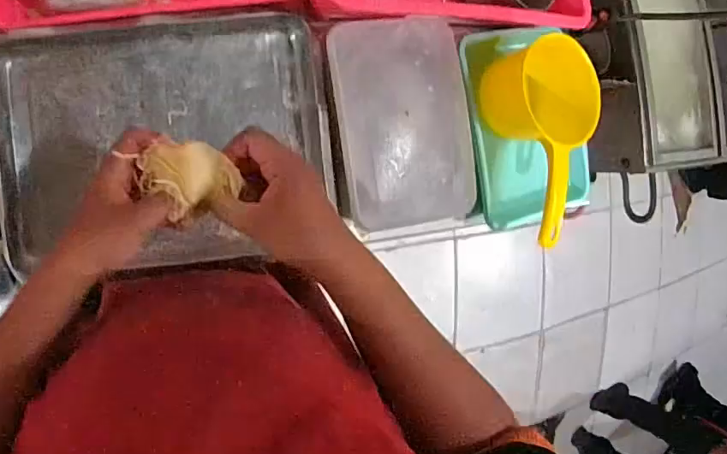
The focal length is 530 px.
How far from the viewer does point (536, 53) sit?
24.61 inches

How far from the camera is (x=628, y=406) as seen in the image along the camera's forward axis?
7.648 feet

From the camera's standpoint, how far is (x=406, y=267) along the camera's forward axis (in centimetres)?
162.8

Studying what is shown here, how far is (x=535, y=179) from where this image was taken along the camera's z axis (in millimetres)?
776

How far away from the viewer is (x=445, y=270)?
170.8cm

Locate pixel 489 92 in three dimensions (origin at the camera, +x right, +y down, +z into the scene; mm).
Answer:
(181, -175, 696)

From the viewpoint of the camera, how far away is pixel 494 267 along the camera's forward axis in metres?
1.791

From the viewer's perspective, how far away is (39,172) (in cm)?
51.1

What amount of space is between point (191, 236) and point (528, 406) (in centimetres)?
184.5

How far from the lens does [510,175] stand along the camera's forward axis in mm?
736

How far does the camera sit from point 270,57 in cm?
60.0

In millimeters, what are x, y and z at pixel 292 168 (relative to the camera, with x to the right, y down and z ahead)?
(-58, -48, 431)

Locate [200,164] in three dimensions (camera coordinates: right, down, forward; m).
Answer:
(-0.133, -0.051, 0.416)

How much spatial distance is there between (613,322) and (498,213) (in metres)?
1.760
